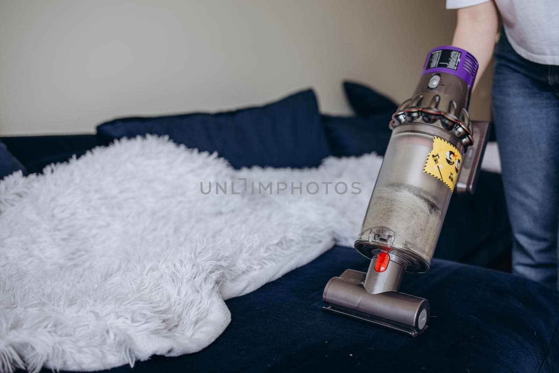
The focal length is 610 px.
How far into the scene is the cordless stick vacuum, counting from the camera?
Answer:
The cordless stick vacuum sits about 85.7 cm away.
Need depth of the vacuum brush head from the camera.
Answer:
89.3 cm from the camera.
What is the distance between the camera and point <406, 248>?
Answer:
Looks like 84.2 cm.
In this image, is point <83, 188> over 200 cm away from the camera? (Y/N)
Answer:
N.
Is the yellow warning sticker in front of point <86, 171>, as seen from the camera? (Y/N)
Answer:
Y.
